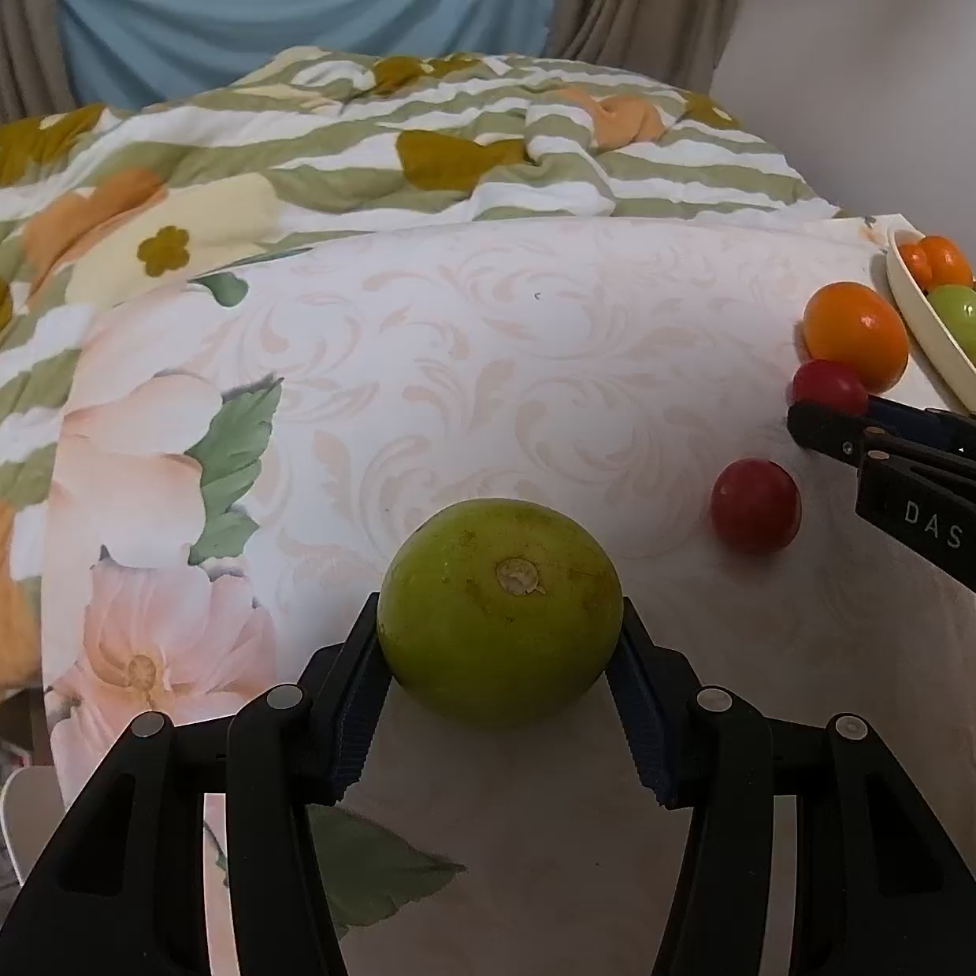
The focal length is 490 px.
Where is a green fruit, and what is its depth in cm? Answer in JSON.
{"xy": [502, 599], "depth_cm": 8.4}
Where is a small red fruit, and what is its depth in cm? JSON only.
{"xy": [756, 506], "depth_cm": 13.1}
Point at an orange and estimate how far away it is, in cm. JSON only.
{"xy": [852, 328], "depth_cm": 16.0}
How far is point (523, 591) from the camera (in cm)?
8.5
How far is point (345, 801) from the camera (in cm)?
10.6
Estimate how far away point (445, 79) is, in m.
0.679
